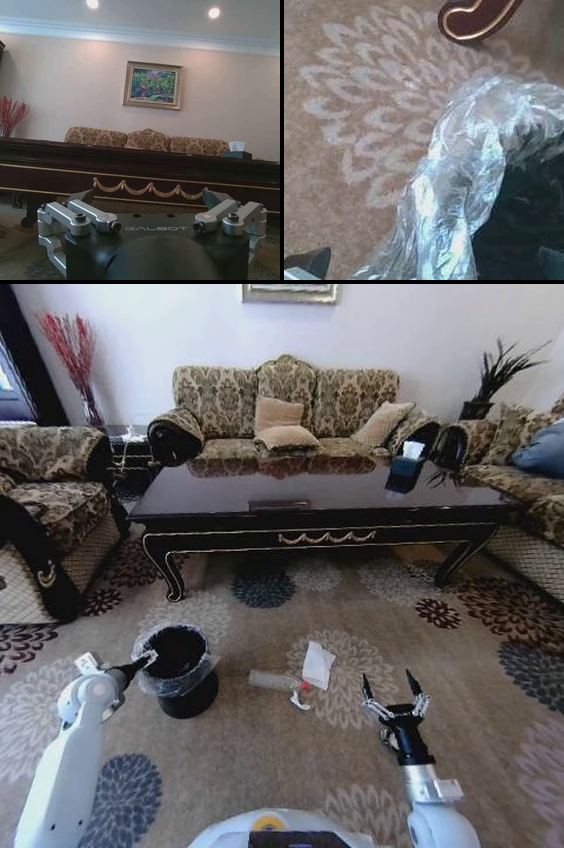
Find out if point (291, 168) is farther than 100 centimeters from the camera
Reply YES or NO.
NO
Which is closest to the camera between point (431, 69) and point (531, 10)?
Point (431, 69)
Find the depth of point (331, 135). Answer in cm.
52.0 centimeters
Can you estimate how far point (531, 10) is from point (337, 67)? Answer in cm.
49.1 centimeters
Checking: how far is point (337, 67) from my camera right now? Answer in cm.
58.9 centimeters
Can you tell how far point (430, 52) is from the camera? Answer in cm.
69.4 centimeters
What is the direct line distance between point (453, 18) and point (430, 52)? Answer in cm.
7.2 centimeters
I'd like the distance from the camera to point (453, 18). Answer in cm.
71.6 centimeters
